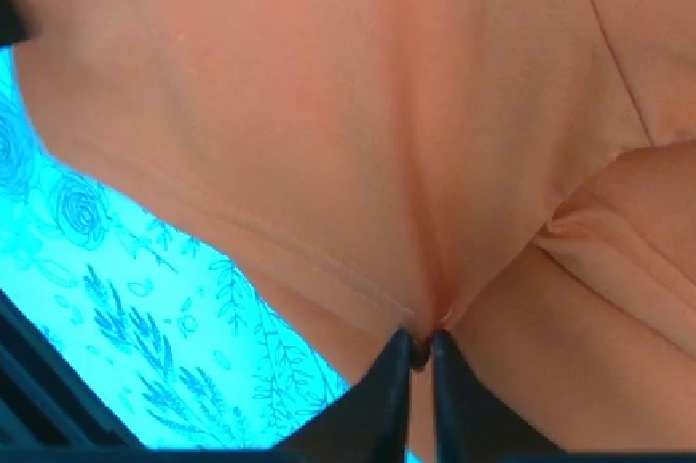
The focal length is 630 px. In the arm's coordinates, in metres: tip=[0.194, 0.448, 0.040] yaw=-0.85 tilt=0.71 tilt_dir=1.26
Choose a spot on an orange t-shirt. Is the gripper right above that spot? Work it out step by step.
Orange t-shirt: at (597, 125)
Going straight down, the gripper lands at: (434, 332)
Gap right in the picture ≈ 0.035 m
Gap up in the picture ≈ 0.052 m
Picture right, in the arm's axes = (cos(yaw), sin(yaw)) = (cos(-0.85), sin(-0.85)) = (0.660, -0.751)
Picture up, in the arm's axes = (-sin(yaw), cos(yaw)) = (0.751, 0.660)
Move = gap right · picture right + gap up · picture up = 0.035 · (0.660, -0.751) + 0.052 · (0.751, 0.660) = (0.062, 0.008) m
Target = tip + move = (0.194, 0.448) + (0.062, 0.008) = (0.256, 0.456) m
Distance to move = √(0.062² + 0.008²) = 0.063 m
Lined up (within 0.02 m)? 0.063 ≥ 0.02, so no
